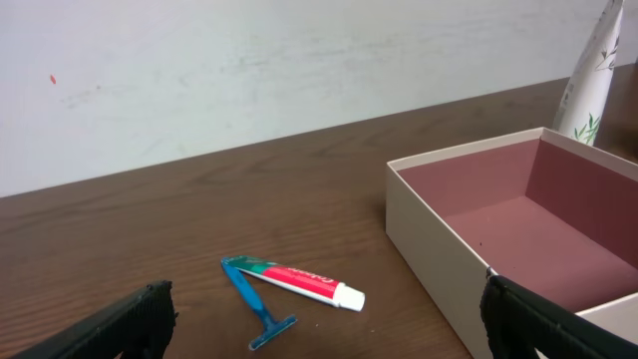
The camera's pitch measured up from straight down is 59°.
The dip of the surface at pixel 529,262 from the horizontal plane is 0°.
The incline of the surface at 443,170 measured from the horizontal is 89°.
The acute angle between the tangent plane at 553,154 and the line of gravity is 1°.
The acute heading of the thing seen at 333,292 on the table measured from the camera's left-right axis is 27°.
